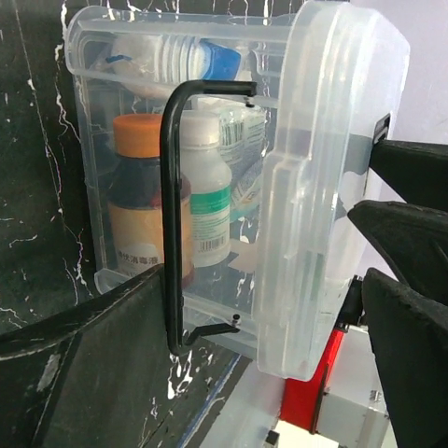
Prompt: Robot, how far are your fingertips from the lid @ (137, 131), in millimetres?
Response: 90

